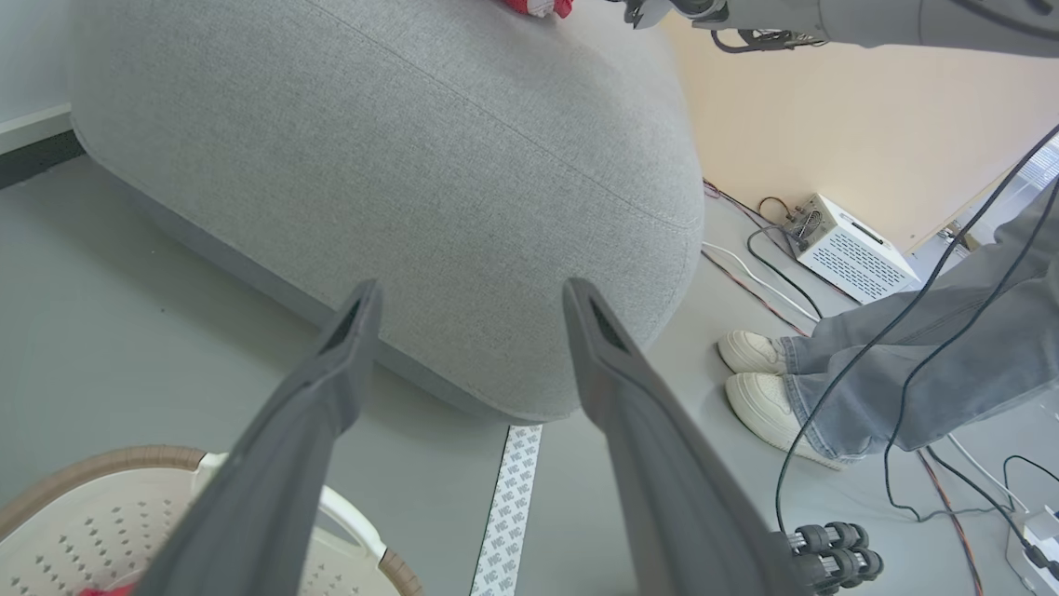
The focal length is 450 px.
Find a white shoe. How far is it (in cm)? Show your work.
Position in the image: (750, 352)
Edges: (717, 350), (781, 353)
Size in pixels = sqrt((781 - 717)^2 + (353 - 350)^2) = 64 px
Real size ≈ 10.9 cm
Depth = focal length * real size / size in pixels = 450 * 10.9 / 64 = 76.6 cm
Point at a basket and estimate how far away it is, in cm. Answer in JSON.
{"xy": [76, 536], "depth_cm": 23.7}
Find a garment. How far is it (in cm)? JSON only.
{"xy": [853, 422], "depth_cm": 66.1}
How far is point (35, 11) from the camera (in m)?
0.402
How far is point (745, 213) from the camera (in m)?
1.406
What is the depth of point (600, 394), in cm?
9.2
